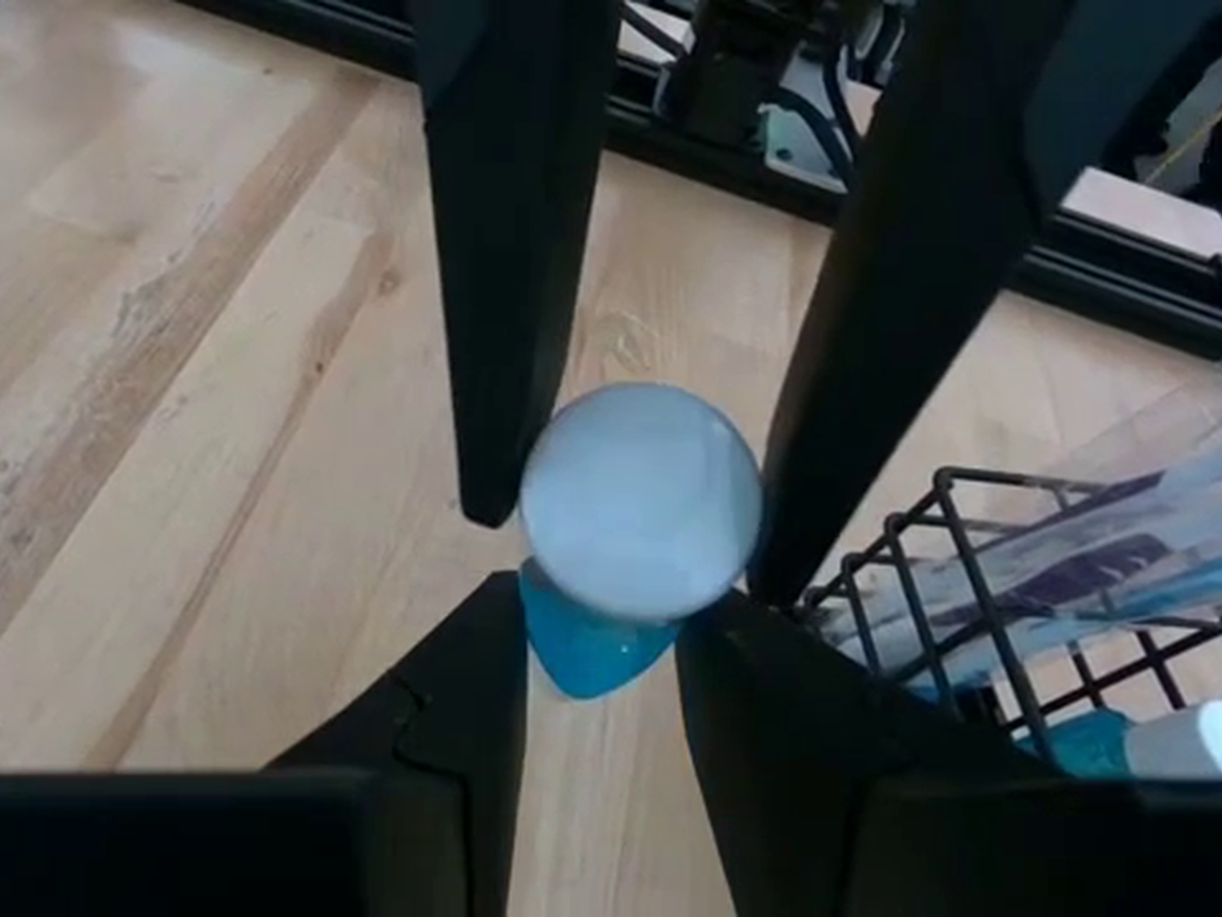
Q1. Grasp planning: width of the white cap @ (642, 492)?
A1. 21 mm

